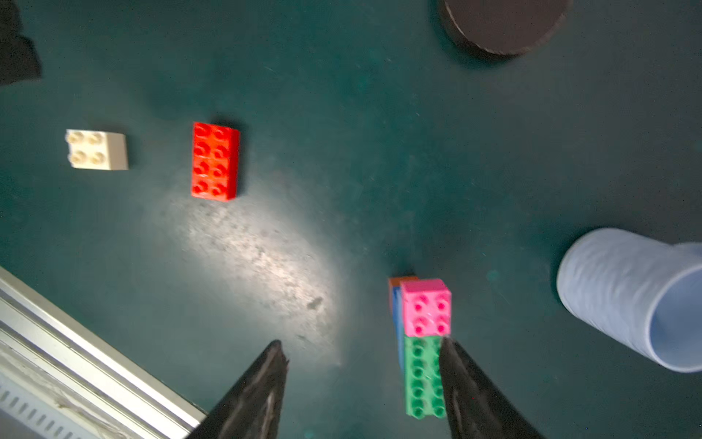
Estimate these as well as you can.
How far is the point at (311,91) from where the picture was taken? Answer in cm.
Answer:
24.6 cm
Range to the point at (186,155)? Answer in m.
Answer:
0.251 m
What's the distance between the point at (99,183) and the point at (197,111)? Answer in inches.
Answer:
4.9 in
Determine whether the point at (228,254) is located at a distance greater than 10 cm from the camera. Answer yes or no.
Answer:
yes
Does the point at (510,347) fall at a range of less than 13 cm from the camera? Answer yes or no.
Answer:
no
